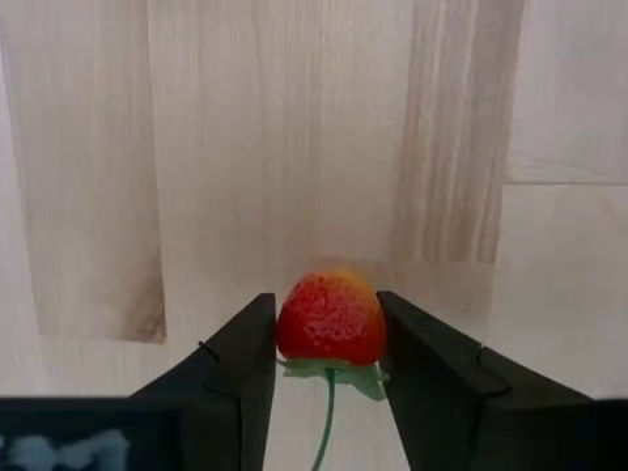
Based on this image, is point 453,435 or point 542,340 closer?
point 453,435

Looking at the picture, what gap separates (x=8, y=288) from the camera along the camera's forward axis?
0.131 m

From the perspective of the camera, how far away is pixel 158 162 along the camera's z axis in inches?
4.59

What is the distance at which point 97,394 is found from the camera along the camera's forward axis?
13.6 centimetres

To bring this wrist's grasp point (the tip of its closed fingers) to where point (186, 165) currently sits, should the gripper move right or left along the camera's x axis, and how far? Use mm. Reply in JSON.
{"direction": "left", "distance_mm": 38}

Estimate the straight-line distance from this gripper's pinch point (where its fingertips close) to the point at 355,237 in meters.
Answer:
0.021

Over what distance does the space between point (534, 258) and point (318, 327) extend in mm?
60

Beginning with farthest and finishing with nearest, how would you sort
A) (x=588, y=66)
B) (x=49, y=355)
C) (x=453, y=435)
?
(x=49, y=355), (x=588, y=66), (x=453, y=435)

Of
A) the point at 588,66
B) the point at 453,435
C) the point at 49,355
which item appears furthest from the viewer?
the point at 49,355

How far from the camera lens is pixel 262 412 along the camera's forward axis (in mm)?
78

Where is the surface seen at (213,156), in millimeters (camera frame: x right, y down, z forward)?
(-28, -22, 115)

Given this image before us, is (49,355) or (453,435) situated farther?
(49,355)

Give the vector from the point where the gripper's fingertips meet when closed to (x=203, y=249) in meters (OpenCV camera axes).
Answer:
(-0.035, -0.015, 0.011)

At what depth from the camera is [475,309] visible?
11.6cm

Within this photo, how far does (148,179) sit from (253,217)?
0.032 metres

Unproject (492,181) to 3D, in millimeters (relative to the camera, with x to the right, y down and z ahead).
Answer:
(44, -14, 109)

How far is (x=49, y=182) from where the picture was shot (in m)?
0.121

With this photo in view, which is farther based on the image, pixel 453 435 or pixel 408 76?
pixel 408 76

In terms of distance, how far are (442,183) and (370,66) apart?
0.114 feet

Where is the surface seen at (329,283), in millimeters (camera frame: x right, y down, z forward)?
(3, 11, 99)

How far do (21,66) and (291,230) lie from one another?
0.091m

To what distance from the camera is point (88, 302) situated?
12.9 cm

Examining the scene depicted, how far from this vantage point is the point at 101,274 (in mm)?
126

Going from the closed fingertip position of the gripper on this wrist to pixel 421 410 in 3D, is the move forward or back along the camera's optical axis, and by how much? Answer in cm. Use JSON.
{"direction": "back", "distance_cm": 3.2}

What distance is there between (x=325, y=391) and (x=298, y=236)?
1.90 inches

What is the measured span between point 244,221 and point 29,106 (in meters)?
0.072

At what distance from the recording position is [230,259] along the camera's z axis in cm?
12.0
